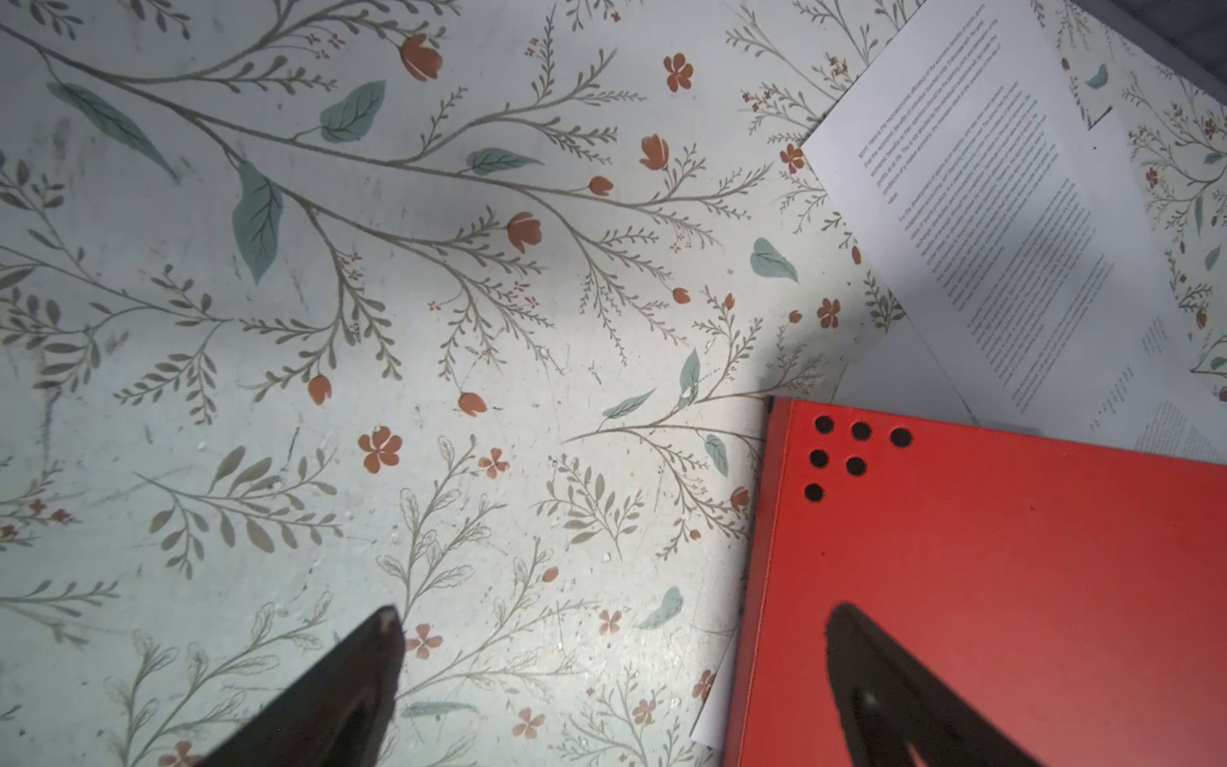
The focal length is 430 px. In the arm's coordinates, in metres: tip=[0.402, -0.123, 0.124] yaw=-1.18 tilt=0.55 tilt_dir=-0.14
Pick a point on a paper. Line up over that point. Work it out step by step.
Paper: pixel (956, 163)
Going straight down, the gripper lands at: (539, 505)
Gap right in the image ≈ 0.260 m
Gap up in the image ≈ 0.180 m
Image right, in the arm's axes = (cos(yaw), sin(yaw)) = (cos(-1.18), sin(-1.18)) = (0.381, -0.925)
Image up, in the arm's axes = (-sin(yaw), cos(yaw)) = (0.925, 0.381)
Move = gap right · image right + gap up · image up = 0.260 · (0.381, -0.925) + 0.180 · (0.925, 0.381) = (0.266, -0.172) m
New position = tip + move = (0.402, -0.123) + (0.266, -0.172) = (0.668, -0.295) m
Length of the move = √(0.266² + (-0.172)²) = 0.317 m
Already lined up (within 0.02 m)? 0.317 ≥ 0.02, so no
